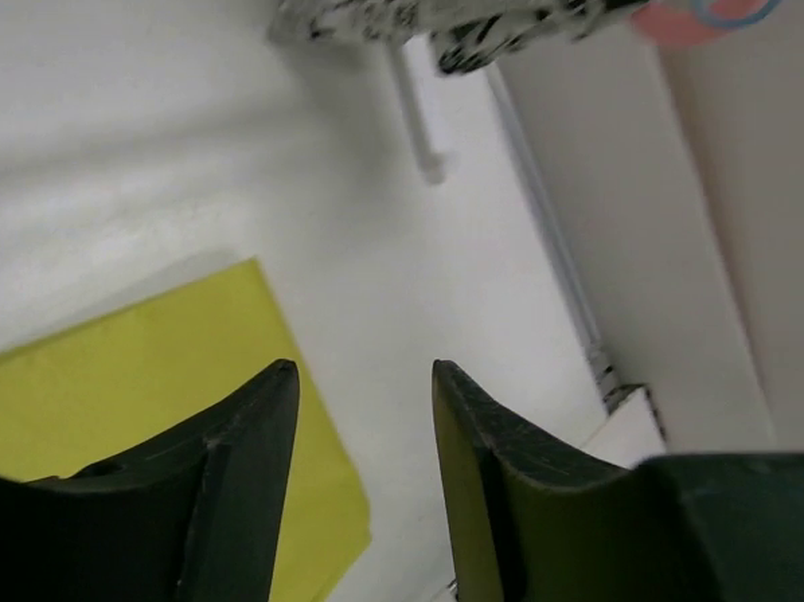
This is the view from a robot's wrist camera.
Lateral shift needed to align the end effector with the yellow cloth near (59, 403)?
0.204 m left
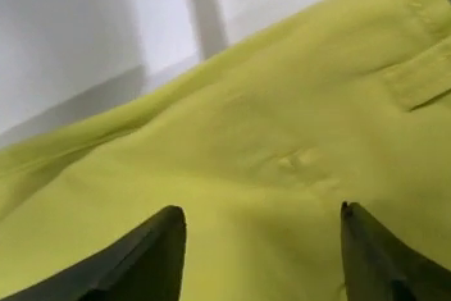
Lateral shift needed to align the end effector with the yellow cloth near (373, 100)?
0.036 m right
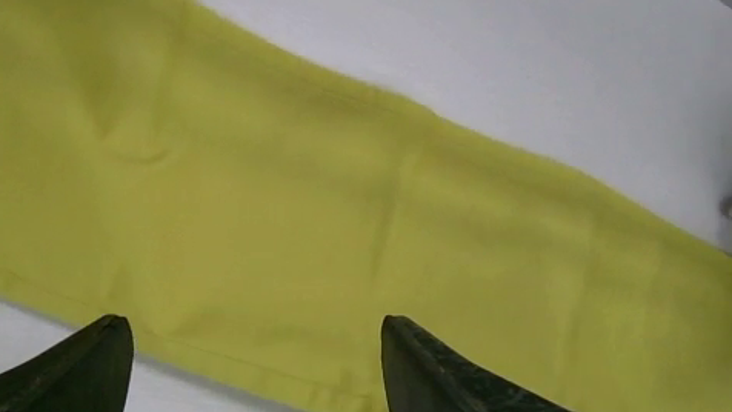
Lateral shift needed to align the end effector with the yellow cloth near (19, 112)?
0.129 m left
